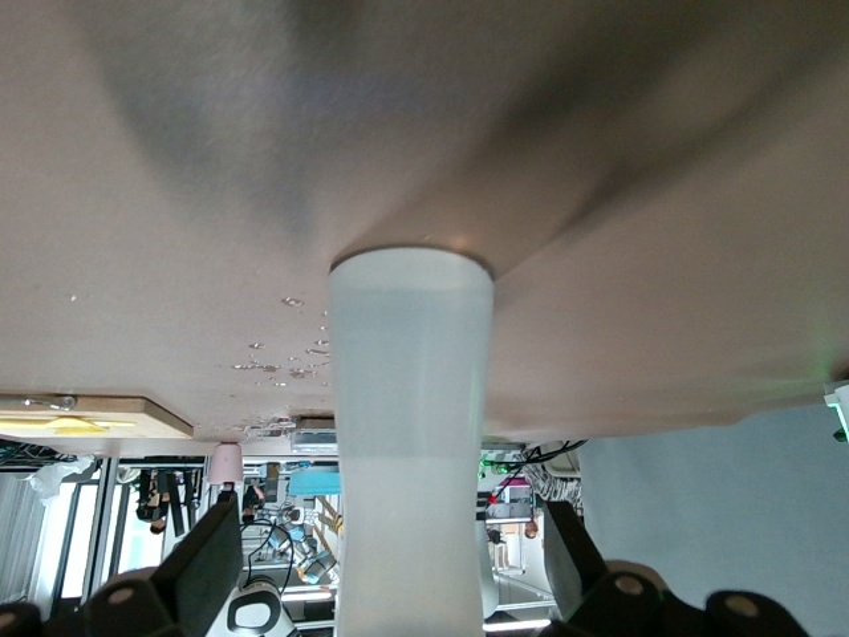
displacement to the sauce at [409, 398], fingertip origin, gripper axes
right: 0.4 cm, up: 3.0 cm and forward: 2.1 cm
